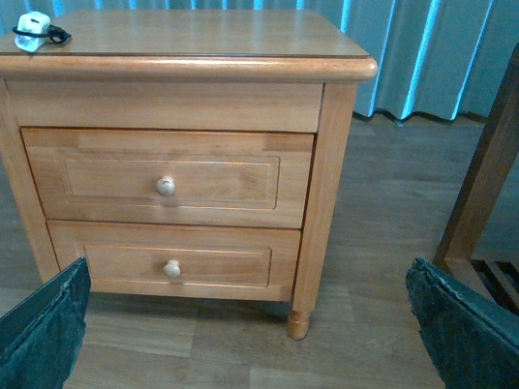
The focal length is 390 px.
Along the gripper's pointing direction, would the charger located at (34, 29) lie beyond a 20 cm advance? Return JSON. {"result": true}
I'm the arm. In my wrist camera, how far is the charger located at (34, 29) above or below where I'm pointing? Answer in centimeters. Return JSON. Use signs: + is up. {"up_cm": 0.4}
Along the line the hand is pointing, how far ahead of the fingertips does the drawer located at (167, 177) lie? Answer in centimeters. Return JSON. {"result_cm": 36.7}
